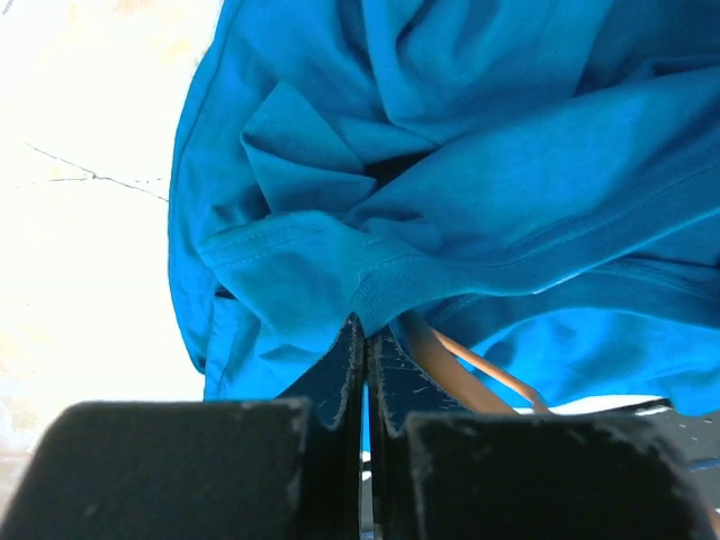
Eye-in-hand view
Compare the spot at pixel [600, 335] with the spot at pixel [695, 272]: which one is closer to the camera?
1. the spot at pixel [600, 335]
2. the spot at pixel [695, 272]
2
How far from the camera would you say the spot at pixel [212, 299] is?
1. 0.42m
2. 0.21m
2
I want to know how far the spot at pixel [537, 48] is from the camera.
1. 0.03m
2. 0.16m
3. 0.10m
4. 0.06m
2
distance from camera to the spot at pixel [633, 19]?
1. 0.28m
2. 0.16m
2
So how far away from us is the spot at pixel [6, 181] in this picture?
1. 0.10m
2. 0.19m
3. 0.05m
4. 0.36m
2
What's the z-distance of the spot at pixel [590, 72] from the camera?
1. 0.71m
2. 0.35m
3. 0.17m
3
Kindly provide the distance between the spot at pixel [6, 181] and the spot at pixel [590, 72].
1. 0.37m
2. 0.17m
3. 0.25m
3
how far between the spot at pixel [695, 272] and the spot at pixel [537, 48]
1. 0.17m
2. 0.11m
2
